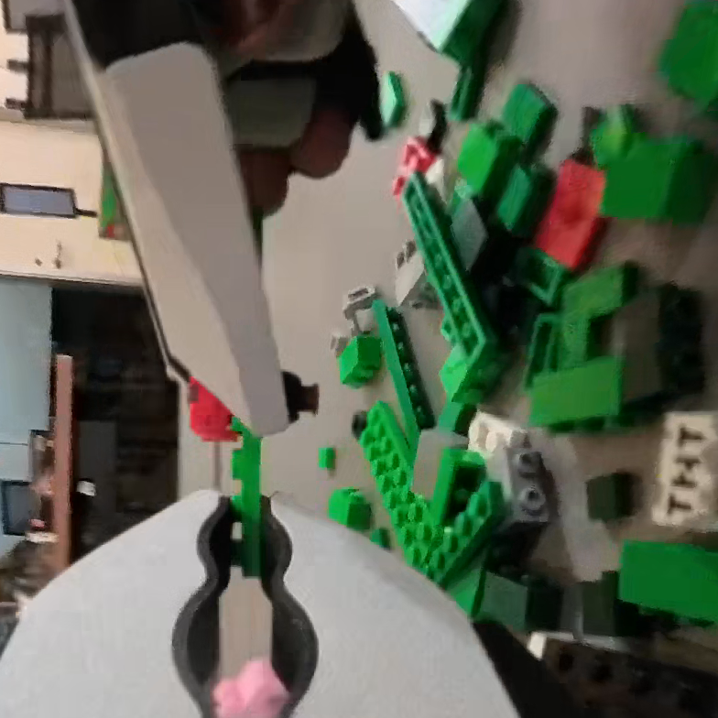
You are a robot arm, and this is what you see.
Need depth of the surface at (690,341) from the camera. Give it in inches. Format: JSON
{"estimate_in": 5.1}
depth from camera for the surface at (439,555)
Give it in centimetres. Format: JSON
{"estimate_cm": 16.9}
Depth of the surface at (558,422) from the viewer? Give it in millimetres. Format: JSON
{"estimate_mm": 147}
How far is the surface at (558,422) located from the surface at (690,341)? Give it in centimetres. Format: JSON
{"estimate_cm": 2.7}
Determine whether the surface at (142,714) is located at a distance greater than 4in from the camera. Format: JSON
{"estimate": false}
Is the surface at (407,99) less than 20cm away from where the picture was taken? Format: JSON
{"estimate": false}
